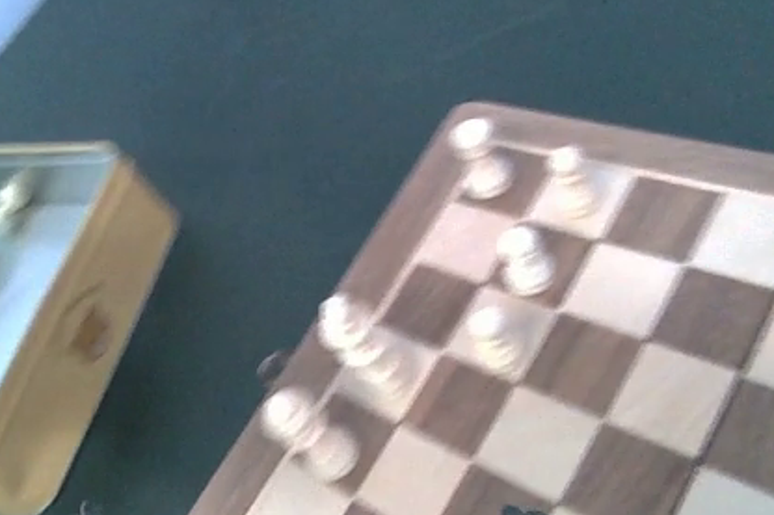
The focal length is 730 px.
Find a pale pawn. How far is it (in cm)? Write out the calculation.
Pixel: (488, 171)
Endpoints: (469, 119), (493, 195)
Apparent span = sqrt((493 - 469)^2 + (195 - 119)^2) = 80 px
Physical span ≈ 3.2 cm
Distance from the camera = focal length * physical span / apparent span = 730 * 3.2 / 80 = 29.2 cm
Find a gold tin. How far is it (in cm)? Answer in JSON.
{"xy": [38, 376], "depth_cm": 33.5}
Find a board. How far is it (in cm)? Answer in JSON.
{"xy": [687, 409], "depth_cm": 21.7}
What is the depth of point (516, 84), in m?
0.34
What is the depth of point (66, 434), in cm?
34.9
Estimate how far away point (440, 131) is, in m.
0.32
